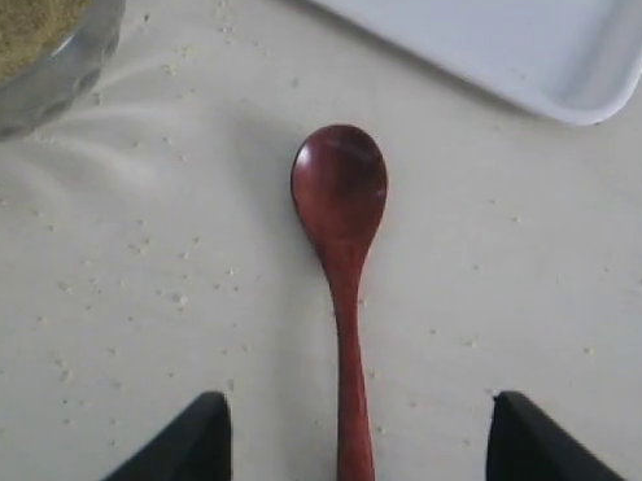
> how far is the wooden spoon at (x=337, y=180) away from the gripper tips
In metres, please.
About 0.167 metres.
> how far is the steel bowl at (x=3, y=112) away from the gripper tips
In metres, please.
About 0.185 metres.
